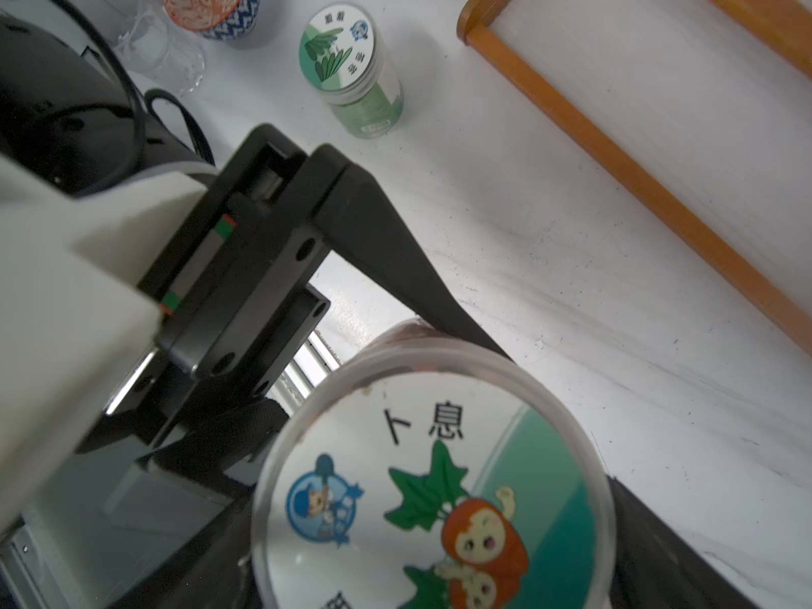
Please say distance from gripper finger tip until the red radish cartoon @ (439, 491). 0.029 meters from the fingertips.
